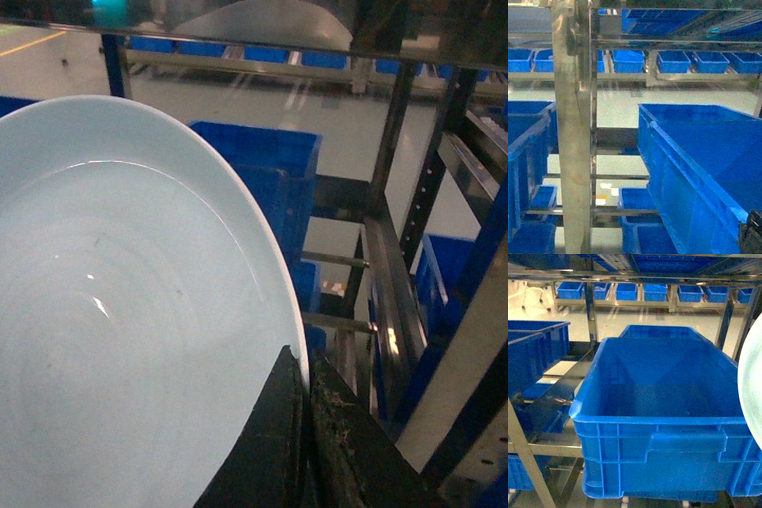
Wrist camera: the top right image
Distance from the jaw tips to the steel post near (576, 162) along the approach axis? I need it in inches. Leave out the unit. 8.7
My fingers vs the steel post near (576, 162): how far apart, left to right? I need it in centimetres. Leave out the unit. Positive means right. -3.6
